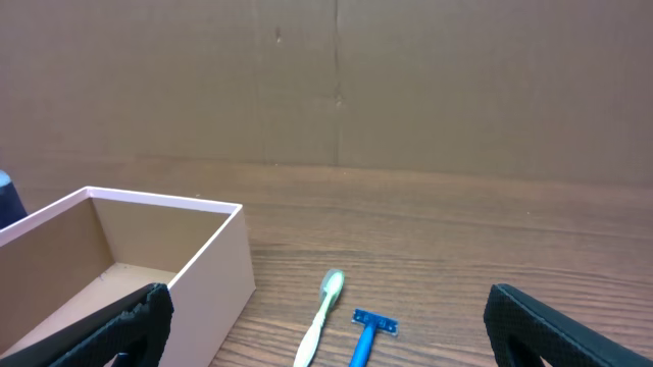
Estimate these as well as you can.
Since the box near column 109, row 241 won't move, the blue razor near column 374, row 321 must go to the left in the image to meet it.
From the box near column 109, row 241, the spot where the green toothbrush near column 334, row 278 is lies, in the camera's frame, 26.1 cm right, 3.0 cm down and 4.7 cm back.
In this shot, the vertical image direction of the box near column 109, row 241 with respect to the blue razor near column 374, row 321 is up.
